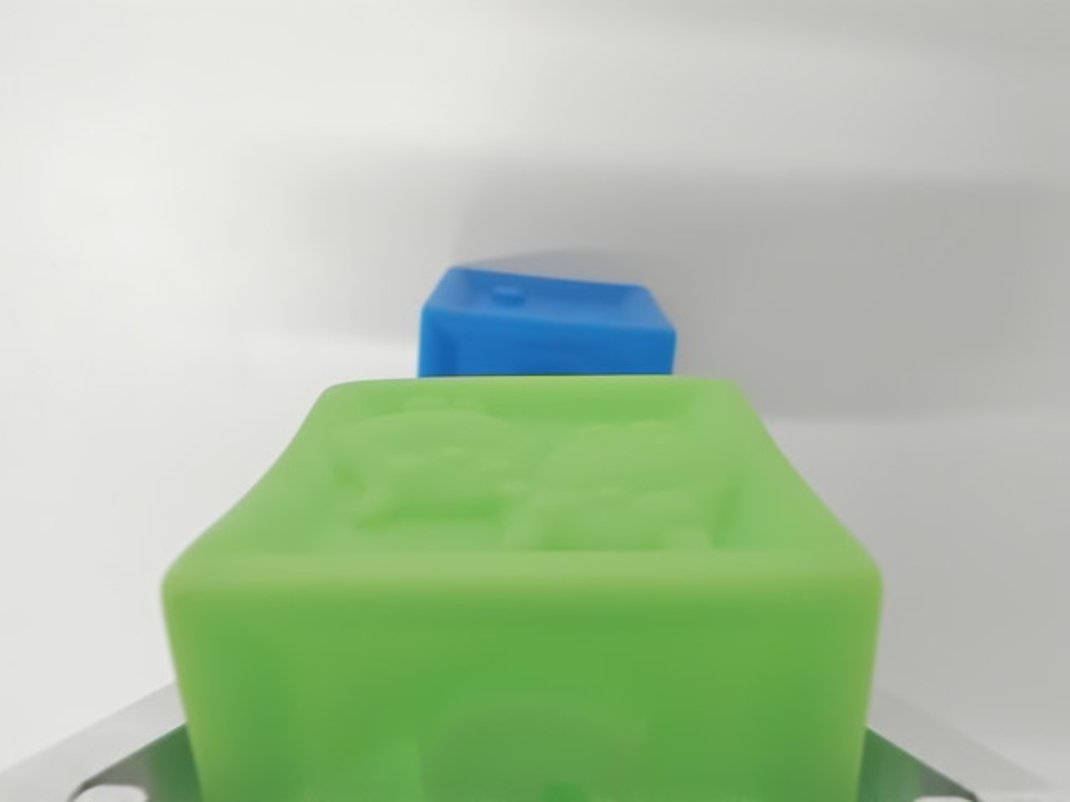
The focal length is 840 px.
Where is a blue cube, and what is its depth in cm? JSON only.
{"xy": [489, 324], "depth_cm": 17.7}
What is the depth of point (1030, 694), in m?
0.260
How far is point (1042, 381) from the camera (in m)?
0.232
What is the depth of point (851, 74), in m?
0.211
